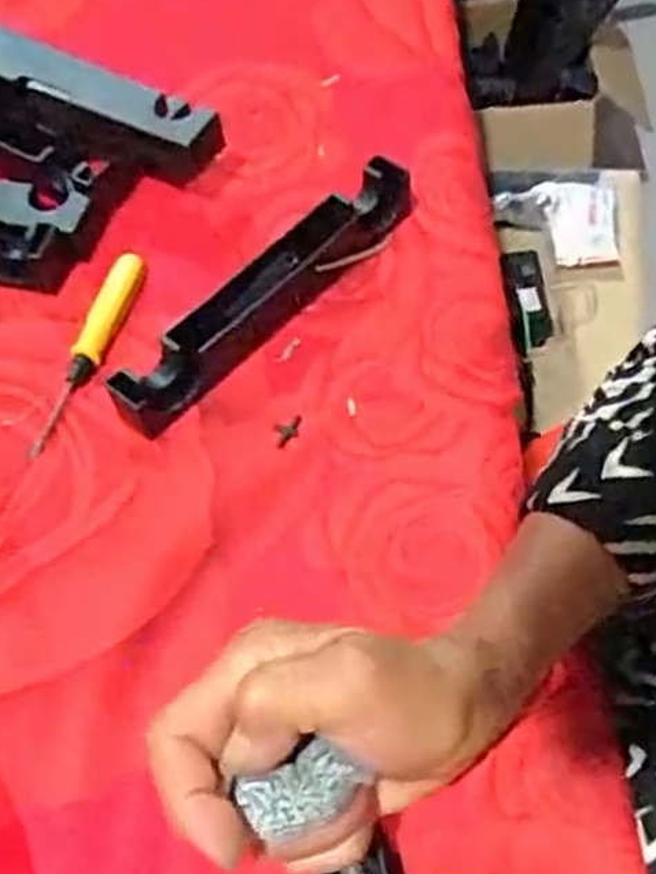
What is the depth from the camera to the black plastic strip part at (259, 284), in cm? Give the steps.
Edges: (121, 415), (408, 177)
Actual span across the line of sight ≈ 19.0 cm
Span in the image = sqrt((408 - 121)^2 + (415 - 177)^2) = 373 px
Focal length ≈ 960 px
Depth = focal length * actual span / span in the image = 960 * 19.0 / 373 = 48.9 cm
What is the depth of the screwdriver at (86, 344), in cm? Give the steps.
Edges: (137, 255), (32, 458)
Actual span across the line of sight ≈ 11.5 cm
Span in the image = sqrt((137 - 32)^2 + (458 - 255)^2) = 229 px
Depth = focal length * actual span / span in the image = 960 * 11.5 / 229 = 48.2 cm
